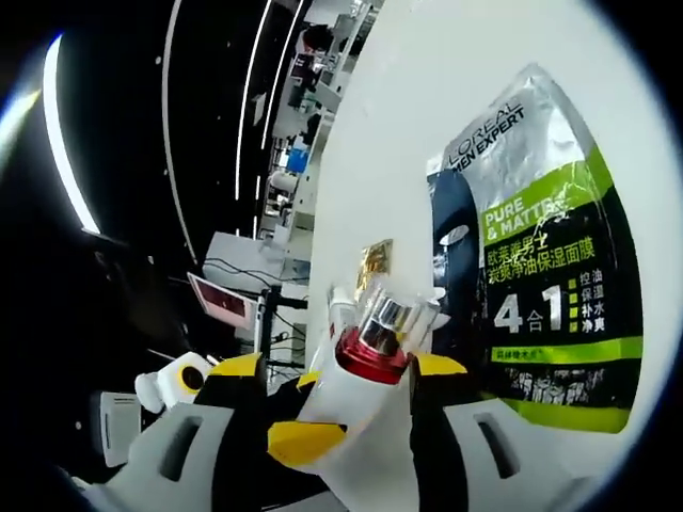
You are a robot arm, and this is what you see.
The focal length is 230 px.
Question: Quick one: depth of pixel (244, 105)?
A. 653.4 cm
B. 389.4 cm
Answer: B

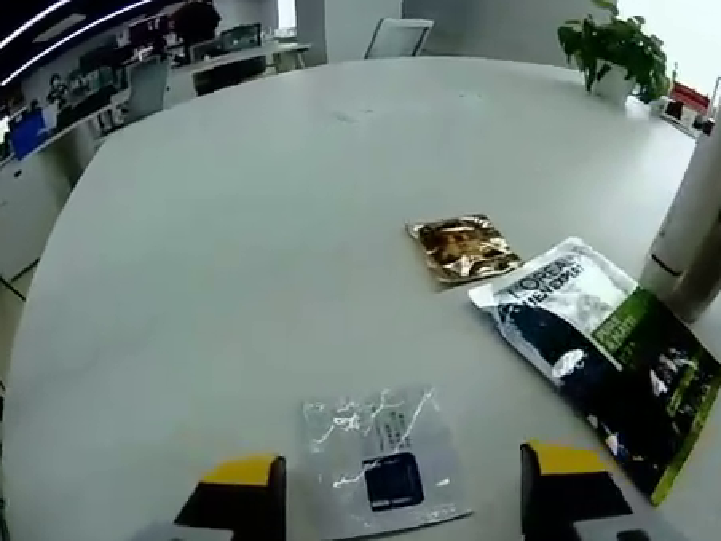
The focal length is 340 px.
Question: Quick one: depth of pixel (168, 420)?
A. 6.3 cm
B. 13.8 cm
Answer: B

